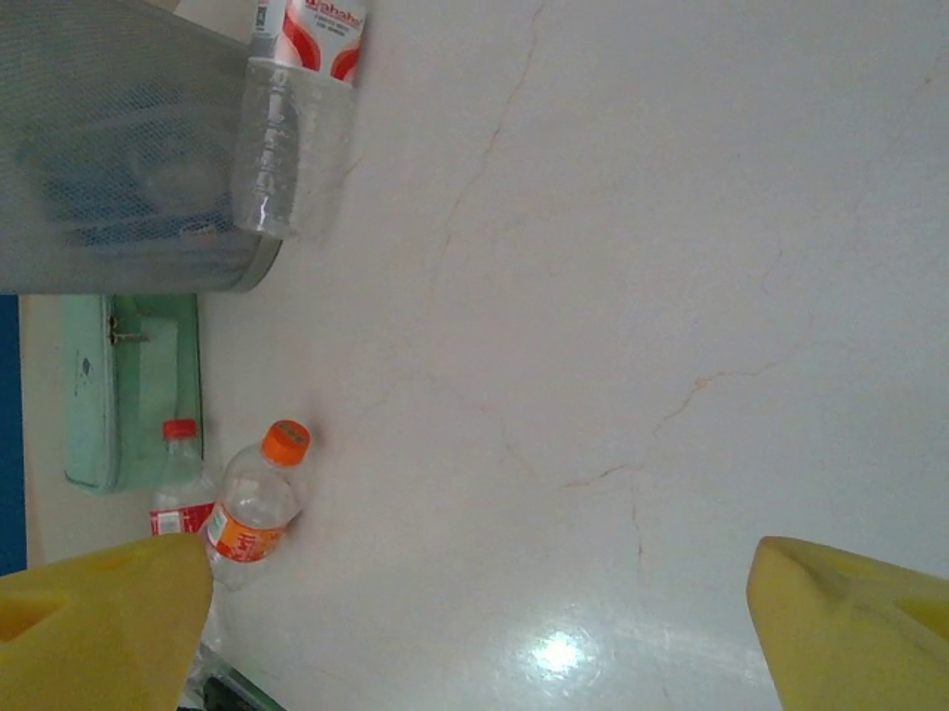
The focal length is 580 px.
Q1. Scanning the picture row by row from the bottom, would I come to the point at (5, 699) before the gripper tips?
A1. Yes

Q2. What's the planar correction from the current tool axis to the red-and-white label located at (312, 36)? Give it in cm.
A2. Left 10.1 centimetres and up 8.8 centimetres

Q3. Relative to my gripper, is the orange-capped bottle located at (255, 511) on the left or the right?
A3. Left

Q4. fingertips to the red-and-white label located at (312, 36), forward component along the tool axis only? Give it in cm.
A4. 33.1 centimetres

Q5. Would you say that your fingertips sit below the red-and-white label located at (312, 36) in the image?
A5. Yes

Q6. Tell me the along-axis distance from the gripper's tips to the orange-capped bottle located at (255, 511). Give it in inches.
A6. 9.9 inches

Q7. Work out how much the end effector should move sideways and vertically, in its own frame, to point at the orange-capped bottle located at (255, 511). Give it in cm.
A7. Left 15.9 centimetres and down 21.6 centimetres

